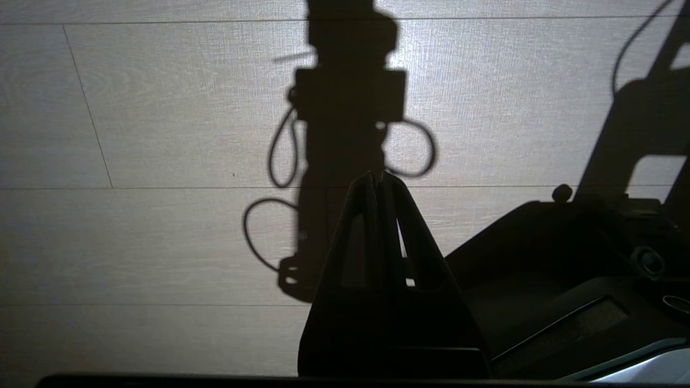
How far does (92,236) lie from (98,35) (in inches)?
10.77

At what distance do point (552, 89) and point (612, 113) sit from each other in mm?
83

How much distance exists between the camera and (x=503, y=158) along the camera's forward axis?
0.44 metres

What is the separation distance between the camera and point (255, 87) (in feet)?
1.35

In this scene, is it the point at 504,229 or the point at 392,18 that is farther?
the point at 504,229

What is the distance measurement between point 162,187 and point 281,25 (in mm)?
259

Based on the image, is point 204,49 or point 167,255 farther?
point 167,255

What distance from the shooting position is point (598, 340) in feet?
0.89

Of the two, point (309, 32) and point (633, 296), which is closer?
point (633, 296)

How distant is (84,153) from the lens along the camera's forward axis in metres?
0.45

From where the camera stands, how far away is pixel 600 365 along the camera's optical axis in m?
0.26

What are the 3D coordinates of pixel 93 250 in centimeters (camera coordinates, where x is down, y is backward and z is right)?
(7.7, -50.8, -36.9)

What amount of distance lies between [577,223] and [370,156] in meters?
0.30

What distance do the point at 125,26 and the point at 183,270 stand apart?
1.071 feet

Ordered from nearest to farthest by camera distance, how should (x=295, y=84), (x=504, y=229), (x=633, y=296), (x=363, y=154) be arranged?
(x=633, y=296), (x=295, y=84), (x=363, y=154), (x=504, y=229)

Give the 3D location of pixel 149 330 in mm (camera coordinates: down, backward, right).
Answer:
(217, -571, -323)

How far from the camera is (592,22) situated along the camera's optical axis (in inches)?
14.95

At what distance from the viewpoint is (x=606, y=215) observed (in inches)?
16.68

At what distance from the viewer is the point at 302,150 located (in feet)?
1.45

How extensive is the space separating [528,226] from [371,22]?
334 mm

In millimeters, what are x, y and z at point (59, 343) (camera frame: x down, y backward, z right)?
(245, -587, -485)

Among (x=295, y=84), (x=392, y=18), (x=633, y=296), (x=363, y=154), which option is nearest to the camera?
(x=633, y=296)

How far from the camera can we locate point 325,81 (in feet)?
1.34
